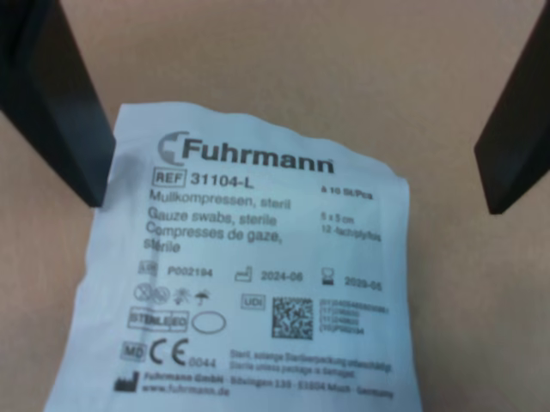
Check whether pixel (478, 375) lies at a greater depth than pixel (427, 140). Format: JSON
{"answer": false}
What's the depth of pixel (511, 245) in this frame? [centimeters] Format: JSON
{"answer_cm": 15.3}
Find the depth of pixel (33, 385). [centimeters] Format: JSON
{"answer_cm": 12.4}
